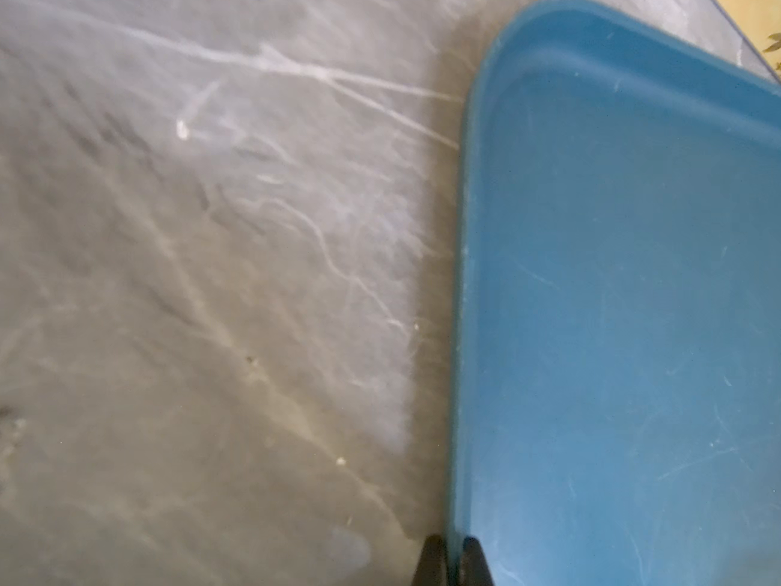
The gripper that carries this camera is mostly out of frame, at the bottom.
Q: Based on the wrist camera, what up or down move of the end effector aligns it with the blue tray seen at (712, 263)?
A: Up: 4.5 cm
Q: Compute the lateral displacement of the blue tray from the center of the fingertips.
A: Right: 9.1 cm
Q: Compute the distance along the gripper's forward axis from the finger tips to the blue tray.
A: 7.0 cm
